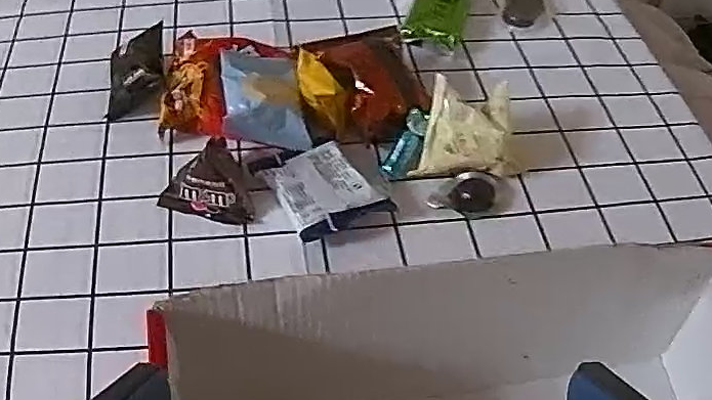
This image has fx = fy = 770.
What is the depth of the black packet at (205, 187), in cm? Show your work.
Real size ~ 5.3 cm
Endpoints: (184, 165), (243, 225)
Size in pixels = sqrt((243 - 184)**2 + (225 - 165)**2) = 84 px
Distance = focal length * real size / size in pixels = 770 * 5.3 / 84 = 48.6 cm
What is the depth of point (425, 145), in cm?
50.6
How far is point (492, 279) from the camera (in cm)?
34.5
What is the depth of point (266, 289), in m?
0.32
